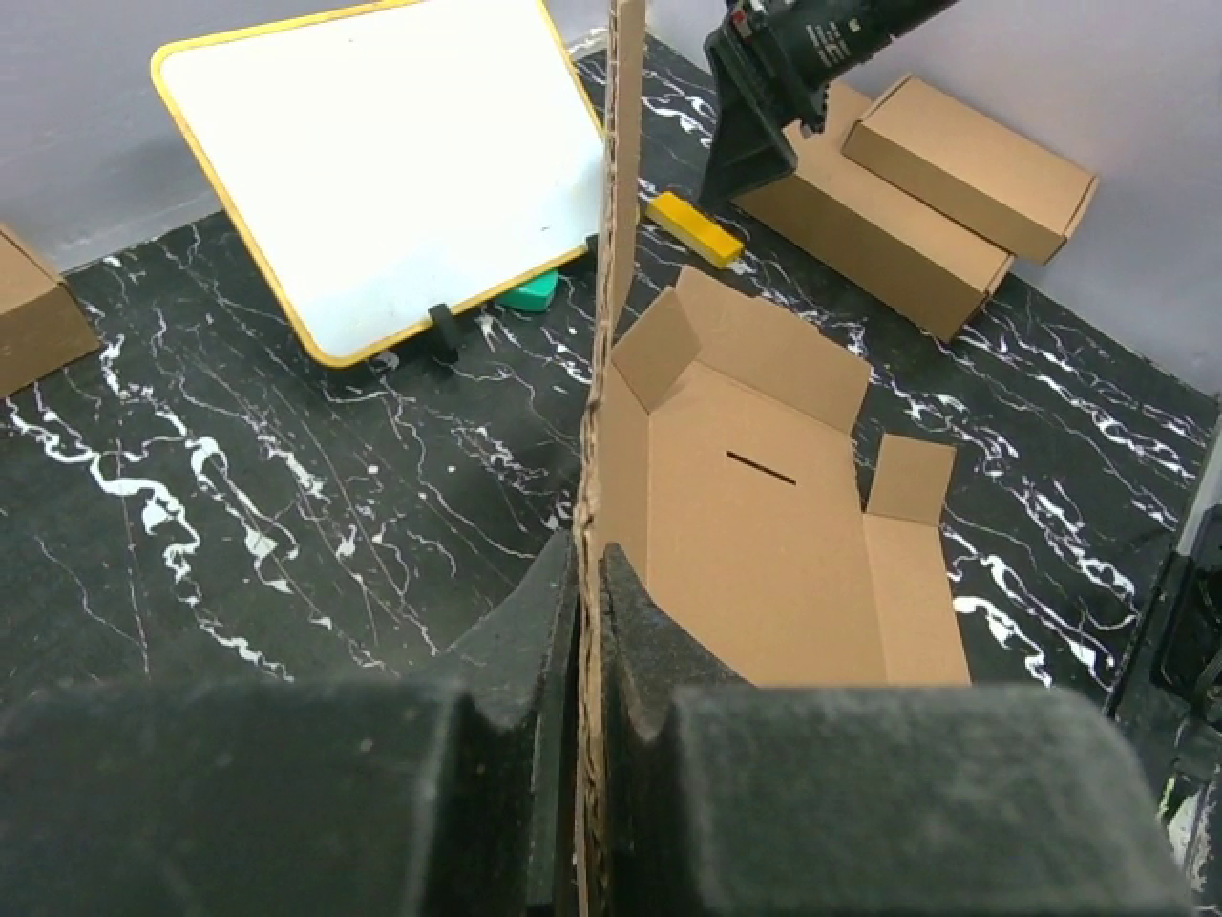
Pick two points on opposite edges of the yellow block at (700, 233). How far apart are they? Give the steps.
Real size ≈ 9.1 cm
Edges: (653, 200), (736, 259)
Size in pixels = √((736 − 653)² + (259 − 200)²) = 102 px
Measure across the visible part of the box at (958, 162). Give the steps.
Real size ≈ 20.0 cm
Edges: (867, 112), (1075, 226)
Size in pixels = √((1075 − 867)² + (226 − 112)²) = 237 px
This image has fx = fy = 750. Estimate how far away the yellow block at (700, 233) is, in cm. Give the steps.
Distance from the camera = focal length × real size / size in pixels = 750 × 9.1 / 102 = 66.9 cm
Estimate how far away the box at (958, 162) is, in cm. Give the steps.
Distance from the camera = focal length × real size / size in pixels = 750 × 20.0 / 237 = 63.3 cm
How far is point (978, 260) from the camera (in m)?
0.624
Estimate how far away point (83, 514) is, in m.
0.417
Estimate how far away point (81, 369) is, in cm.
46.7
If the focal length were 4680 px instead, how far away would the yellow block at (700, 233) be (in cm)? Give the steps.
Distance from the camera = focal length × real size / size in pixels = 4680 × 9.1 / 102 = 417.5 cm
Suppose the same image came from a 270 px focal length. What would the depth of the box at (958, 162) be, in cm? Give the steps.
Distance from the camera = focal length × real size / size in pixels = 270 × 20.0 / 237 = 22.8 cm
